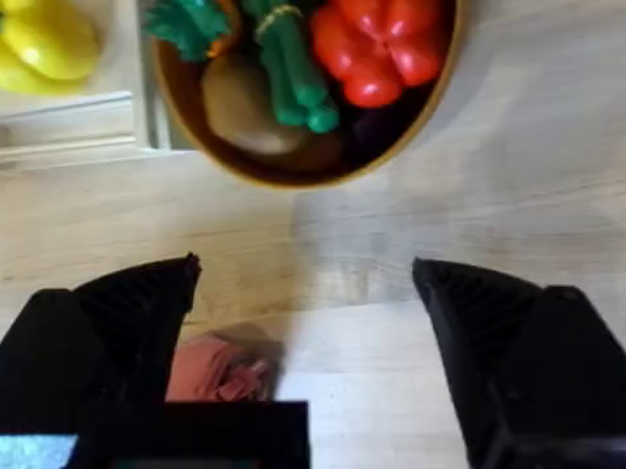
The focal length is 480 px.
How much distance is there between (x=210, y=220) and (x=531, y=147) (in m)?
0.21

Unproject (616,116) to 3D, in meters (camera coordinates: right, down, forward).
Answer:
(0.160, -0.063, 0.255)

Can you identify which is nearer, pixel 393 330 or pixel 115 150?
pixel 393 330

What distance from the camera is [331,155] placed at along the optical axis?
23.2 centimetres

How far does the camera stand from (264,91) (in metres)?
0.21

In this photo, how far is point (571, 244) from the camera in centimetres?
27.4

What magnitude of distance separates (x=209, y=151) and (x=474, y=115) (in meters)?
0.15

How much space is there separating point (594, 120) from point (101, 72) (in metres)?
0.28

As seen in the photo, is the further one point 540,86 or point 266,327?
point 266,327

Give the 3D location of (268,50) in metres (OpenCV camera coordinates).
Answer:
(-0.020, -0.081, 0.207)

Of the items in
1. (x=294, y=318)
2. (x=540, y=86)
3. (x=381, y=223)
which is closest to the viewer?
(x=540, y=86)

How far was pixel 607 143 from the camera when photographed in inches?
10.18

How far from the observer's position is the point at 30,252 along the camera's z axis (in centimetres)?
40.6

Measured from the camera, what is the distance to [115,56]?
273 millimetres

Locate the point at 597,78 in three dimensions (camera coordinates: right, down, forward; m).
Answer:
(0.151, -0.083, 0.254)

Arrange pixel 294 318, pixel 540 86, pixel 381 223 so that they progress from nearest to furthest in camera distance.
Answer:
pixel 540 86 < pixel 381 223 < pixel 294 318

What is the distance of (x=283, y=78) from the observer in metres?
0.20

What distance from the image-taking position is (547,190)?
0.27 meters

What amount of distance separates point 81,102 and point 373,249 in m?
0.20

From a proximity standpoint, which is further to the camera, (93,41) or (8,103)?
(8,103)

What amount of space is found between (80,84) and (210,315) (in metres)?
0.18

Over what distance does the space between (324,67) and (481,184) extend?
12.9 cm

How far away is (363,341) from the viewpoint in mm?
323
